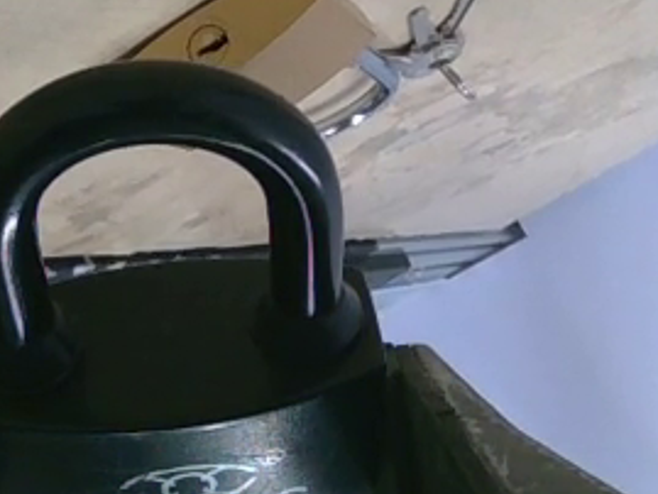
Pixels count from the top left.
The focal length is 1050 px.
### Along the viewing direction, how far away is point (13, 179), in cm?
10.8

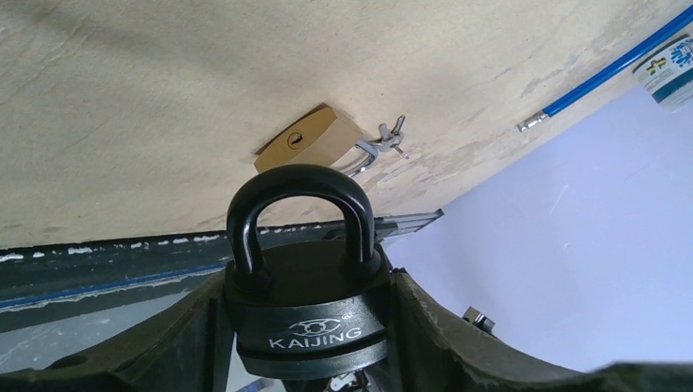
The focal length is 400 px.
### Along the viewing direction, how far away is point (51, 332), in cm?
31.8

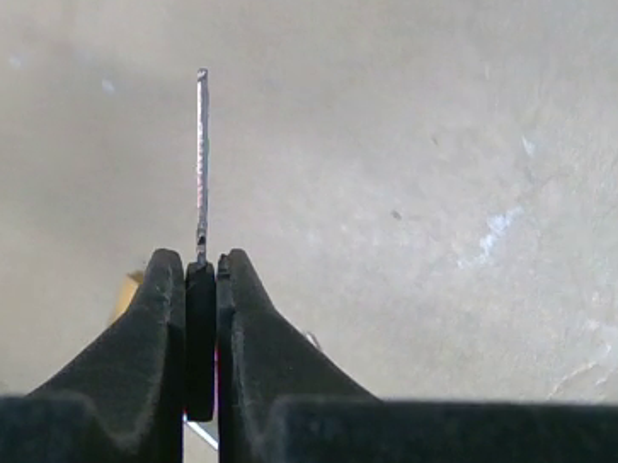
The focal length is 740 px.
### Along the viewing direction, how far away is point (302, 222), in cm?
29.7

